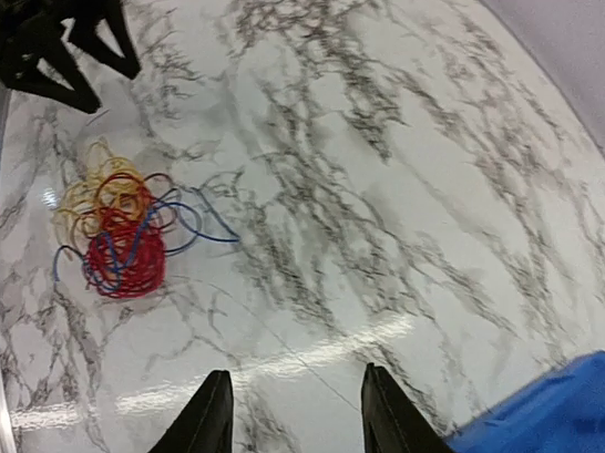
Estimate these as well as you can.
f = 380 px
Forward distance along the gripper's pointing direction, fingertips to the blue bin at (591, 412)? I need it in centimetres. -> 5 cm
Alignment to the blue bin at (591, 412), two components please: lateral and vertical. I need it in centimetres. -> Right: 25 cm, then down: 17 cm
